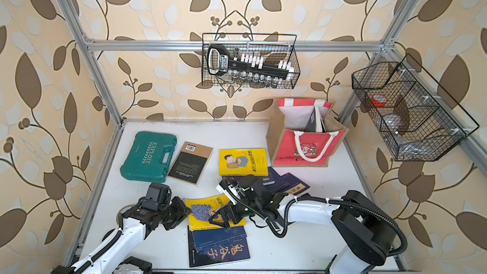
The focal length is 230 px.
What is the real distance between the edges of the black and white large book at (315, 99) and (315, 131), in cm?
15.2
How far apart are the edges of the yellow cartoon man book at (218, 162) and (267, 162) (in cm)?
21.3
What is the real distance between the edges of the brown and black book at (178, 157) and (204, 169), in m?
0.136
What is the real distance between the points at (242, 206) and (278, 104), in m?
0.491
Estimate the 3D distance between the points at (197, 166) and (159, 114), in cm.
38.8
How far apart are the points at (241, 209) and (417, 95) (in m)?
0.675
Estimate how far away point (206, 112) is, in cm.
122.1
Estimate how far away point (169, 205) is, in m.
0.752
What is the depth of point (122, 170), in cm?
97.9
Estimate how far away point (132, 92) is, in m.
1.129
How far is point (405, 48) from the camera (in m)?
0.846
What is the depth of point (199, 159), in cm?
104.9
